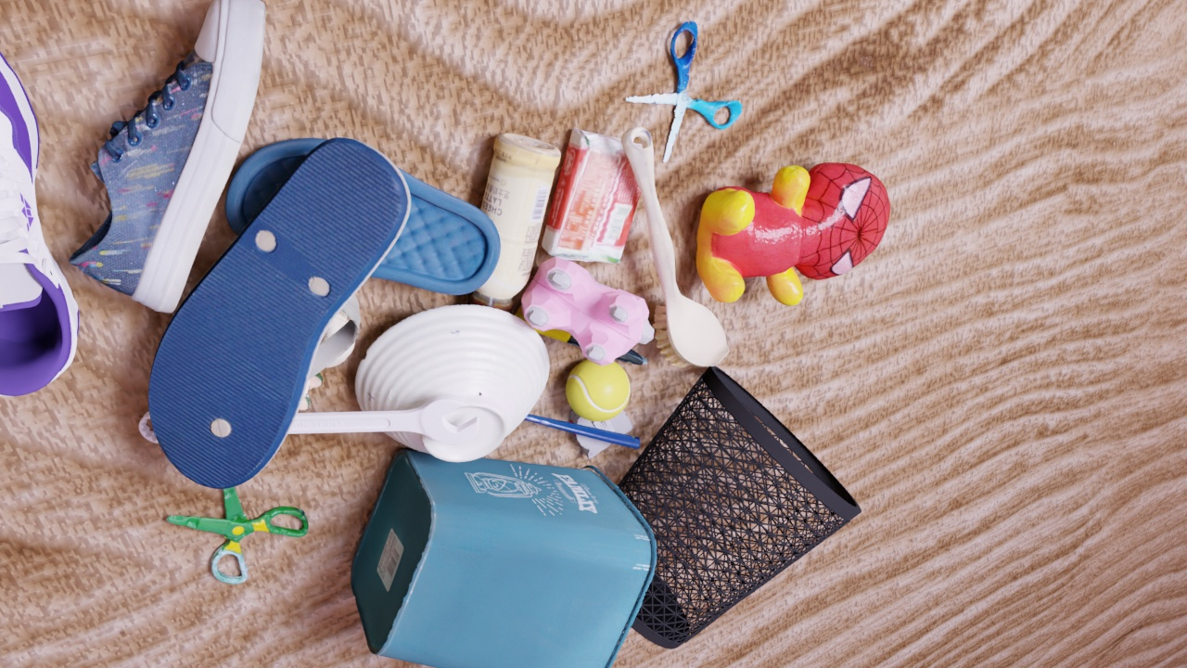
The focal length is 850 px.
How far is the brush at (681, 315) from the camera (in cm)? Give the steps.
Opposite edges: (623, 134), (709, 367)
Physical size across the line of sight ≈ 23.3 cm
Size in the image = √((709 - 623)² + (367 - 134)²) = 248 px
Depth = focal length × physical size / size in the image = 850 × 23.3 / 248 = 79.9 cm
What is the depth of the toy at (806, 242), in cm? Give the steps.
Opposite edges: (696, 266), (889, 202)
Physical size across the line of sight ≈ 20.7 cm
Size in the image = √((889 - 696)² + (266 - 202)²) = 203 px
Depth = focal length × physical size / size in the image = 850 × 20.7 / 203 = 86.7 cm
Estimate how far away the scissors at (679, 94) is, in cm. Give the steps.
Opposite edges: (677, 27), (732, 124)
Physical size across the line of sight ≈ 10.4 cm
Size in the image = √((732 - 677)² + (124 - 27)²) = 112 px
Depth = focal length × physical size / size in the image = 850 × 10.4 / 112 = 78.9 cm
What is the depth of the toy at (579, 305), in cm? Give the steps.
Opposite edges: (532, 276), (652, 340)
Physical size across the line of sight ≈ 12.6 cm
Size in the image = √((652 - 532)² + (340 - 276)²) = 136 px
Depth = focal length × physical size / size in the image = 850 × 12.6 / 136 = 78.8 cm
